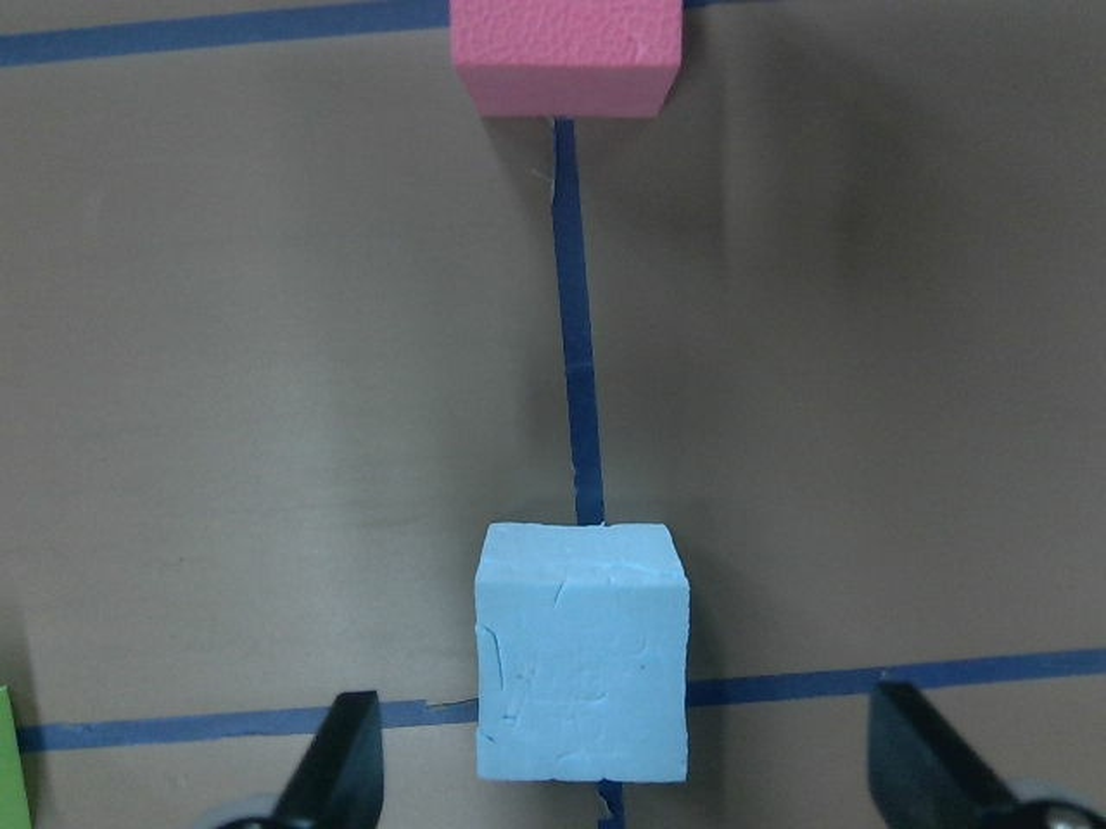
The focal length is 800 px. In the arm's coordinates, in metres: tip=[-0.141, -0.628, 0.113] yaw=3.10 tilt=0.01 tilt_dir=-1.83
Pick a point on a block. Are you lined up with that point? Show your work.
Block: at (581, 605)
Spot straight below the gripper: (603, 600)
Gap right in the picture ≈ -0.006 m
Gap up in the picture ≈ -0.001 m
Picture right, in the arm's axes = (cos(yaw), sin(yaw)) = (cos(3.10), sin(3.10)) = (-0.999, 0.042)
Picture up, in the arm's axes = (-sin(yaw), cos(yaw)) = (-0.042, -0.999)
Move = gap right × picture right + gap up × picture up = -0.006 × (-0.999, 0.042) + (-0.001) × (-0.042, -0.999) = (0.006, 0.001) m
Goal = tip + move = (-0.141, -0.628) + (0.006, 0.001) = (-0.135, -0.627) m
Length of the move = √(0.006² + 0.001²) = 0.006 m
Lined up (within 0.02 m)? 0.006 < 0.02, so yes
